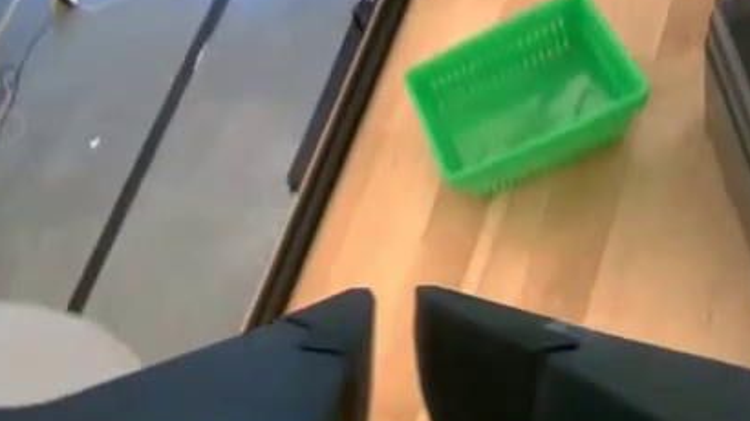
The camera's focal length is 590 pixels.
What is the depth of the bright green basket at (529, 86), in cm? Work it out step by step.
True size ≈ 12.6 cm
Edges: (492, 26), (560, 162)
Size in the image = √((560 - 492)² + (162 - 26)²) = 152 px
Distance from the camera = focal length × true size / size in the image = 590 × 12.6 / 152 = 48.9 cm
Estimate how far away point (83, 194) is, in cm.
234.0
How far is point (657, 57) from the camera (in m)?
0.486
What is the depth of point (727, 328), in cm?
38.0
